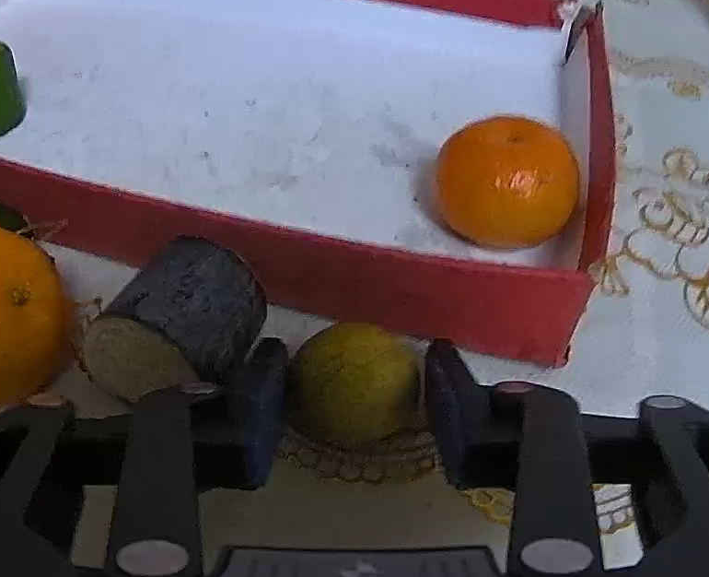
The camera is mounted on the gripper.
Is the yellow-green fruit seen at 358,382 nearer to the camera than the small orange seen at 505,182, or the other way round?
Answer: yellow-green fruit
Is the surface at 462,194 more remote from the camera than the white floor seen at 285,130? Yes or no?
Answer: no
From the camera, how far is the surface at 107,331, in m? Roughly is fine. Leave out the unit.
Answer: 0.15
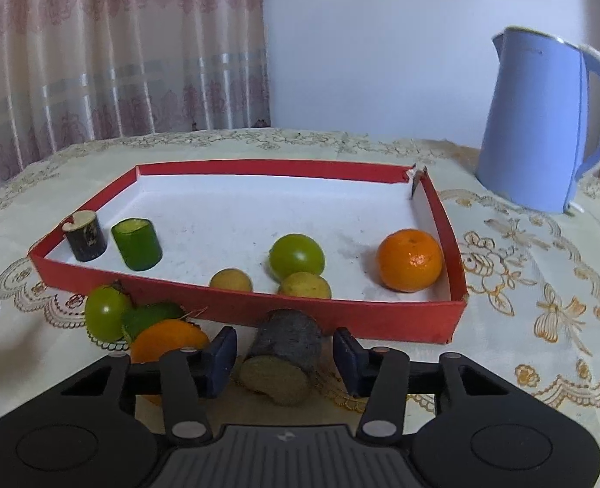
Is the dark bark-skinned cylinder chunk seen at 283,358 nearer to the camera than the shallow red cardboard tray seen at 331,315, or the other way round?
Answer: dark bark-skinned cylinder chunk
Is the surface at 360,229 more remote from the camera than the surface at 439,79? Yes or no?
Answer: no
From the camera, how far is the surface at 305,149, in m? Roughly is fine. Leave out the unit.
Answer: 0.48
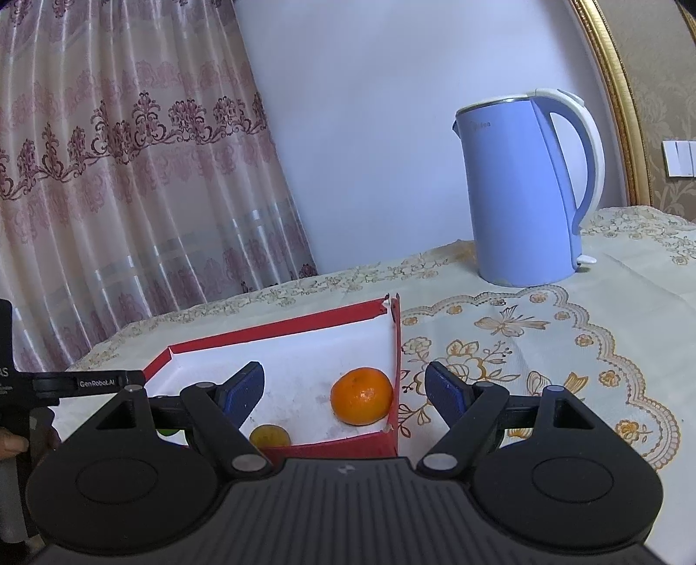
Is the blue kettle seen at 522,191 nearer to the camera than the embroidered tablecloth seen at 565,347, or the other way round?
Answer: embroidered tablecloth
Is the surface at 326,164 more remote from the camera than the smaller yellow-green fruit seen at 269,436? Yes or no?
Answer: yes
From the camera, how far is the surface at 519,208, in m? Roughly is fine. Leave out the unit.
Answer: 0.33
